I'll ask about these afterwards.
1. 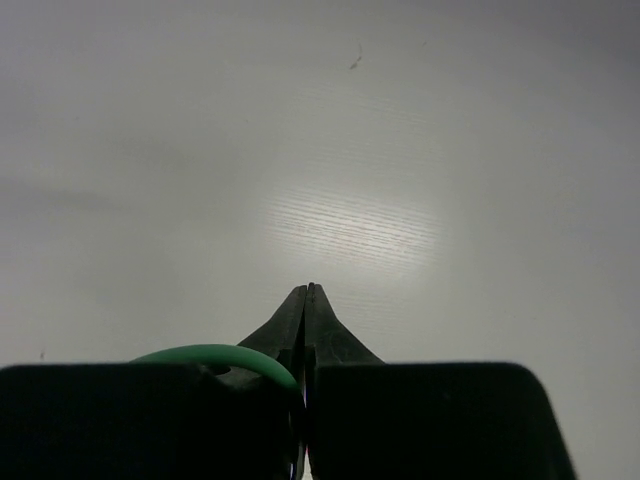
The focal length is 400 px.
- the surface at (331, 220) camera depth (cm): 36.5
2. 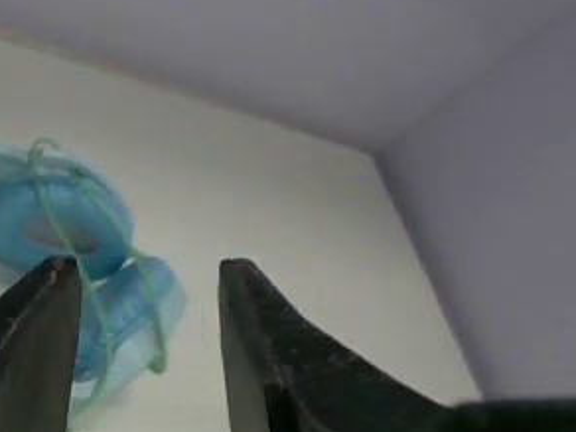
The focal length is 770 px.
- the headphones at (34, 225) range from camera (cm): 51.8
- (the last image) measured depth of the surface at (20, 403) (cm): 10.5
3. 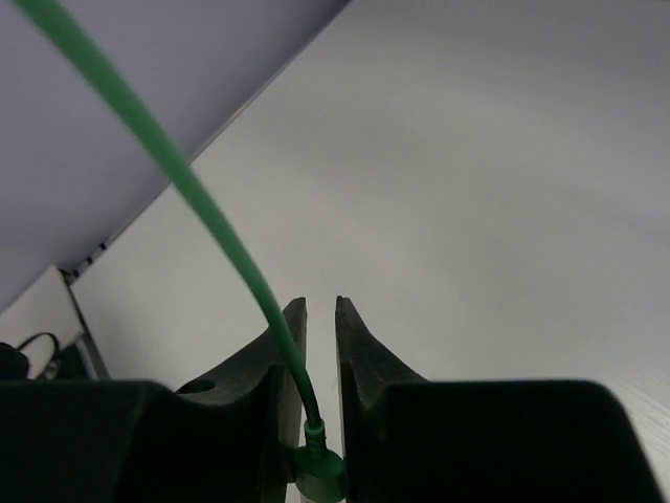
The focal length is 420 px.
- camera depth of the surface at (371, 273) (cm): 40.1
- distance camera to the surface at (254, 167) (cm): 56.3
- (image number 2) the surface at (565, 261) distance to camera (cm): 90.6
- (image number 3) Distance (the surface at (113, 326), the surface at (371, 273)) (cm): 34.7
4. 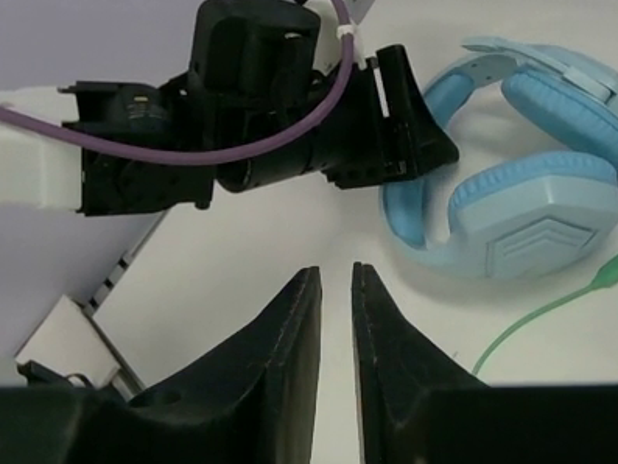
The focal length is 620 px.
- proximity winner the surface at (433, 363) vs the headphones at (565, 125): surface at (433, 363)
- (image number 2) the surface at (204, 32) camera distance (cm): 79.0
